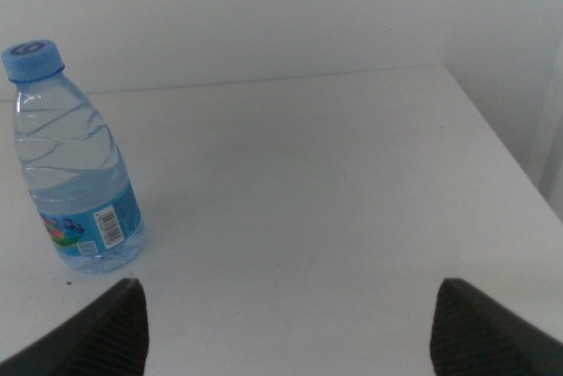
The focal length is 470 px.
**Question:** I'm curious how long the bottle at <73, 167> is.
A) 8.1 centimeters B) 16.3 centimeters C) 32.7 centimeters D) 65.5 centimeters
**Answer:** B

